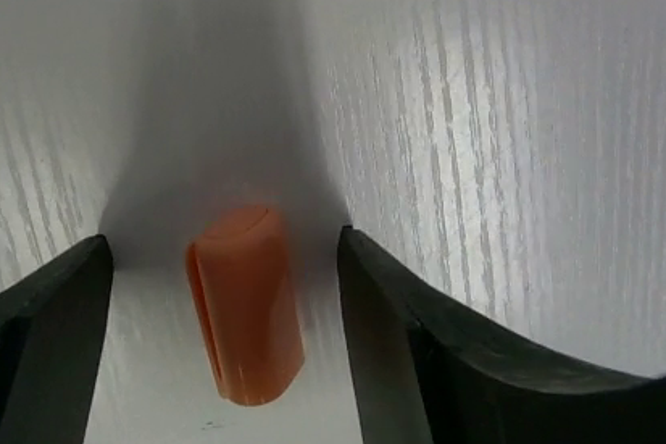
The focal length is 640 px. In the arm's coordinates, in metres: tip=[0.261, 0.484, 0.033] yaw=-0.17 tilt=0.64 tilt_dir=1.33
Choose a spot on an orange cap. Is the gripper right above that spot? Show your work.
Orange cap: at (237, 262)
Where the gripper would land: (224, 243)
Gap right in the image: about 0.002 m
Gap up in the image: about 0.005 m (measured parallel to the ground, though from here the point appears below the landing spot)
Image right, in the arm's axes = (cos(yaw), sin(yaw)) = (cos(-0.17), sin(-0.17)) = (0.986, -0.169)
Image up, in the arm's axes = (-sin(yaw), cos(yaw)) = (0.169, 0.986)
Move = gap right * image right + gap up * image up = 0.002 * (0.986, -0.169) + 0.005 * (0.169, 0.986) = (0.003, 0.005) m
New position = tip + move = (0.261, 0.484) + (0.003, 0.005) = (0.264, 0.489) m
Length of the move = sqrt(0.003^2 + 0.005^2) = 0.006 m
Lined up (within 0.02 m)? 0.006 < 0.02, so yes
